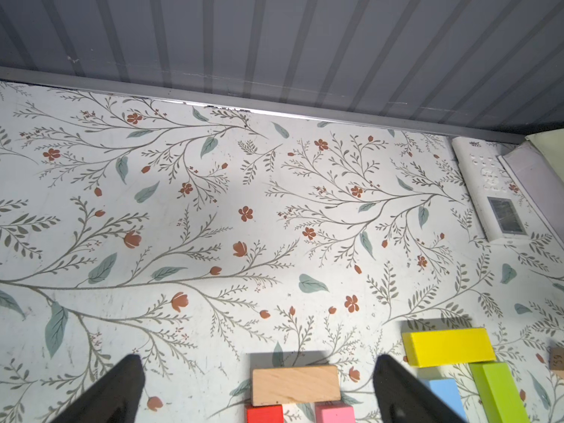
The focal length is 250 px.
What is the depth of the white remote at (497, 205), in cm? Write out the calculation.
True size ≈ 15.2 cm
Edges: (476, 140), (510, 244)
Apparent size = √((510 − 476)² + (244 − 140)²) = 109 px
Distance = focal length × true size / apparent size = 250 × 15.2 / 109 = 34.9 cm
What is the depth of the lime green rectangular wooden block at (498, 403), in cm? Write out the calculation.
True size ≈ 3.5 cm
Edges: (484, 409), (519, 396)
Apparent size = √((519 − 484)² + (409 − 396)²) = 37 px
Distance = focal length × true size / apparent size = 250 × 3.5 / 37 = 23.6 cm
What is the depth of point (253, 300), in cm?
24.5
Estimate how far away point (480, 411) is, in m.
0.24
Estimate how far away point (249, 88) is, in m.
0.37
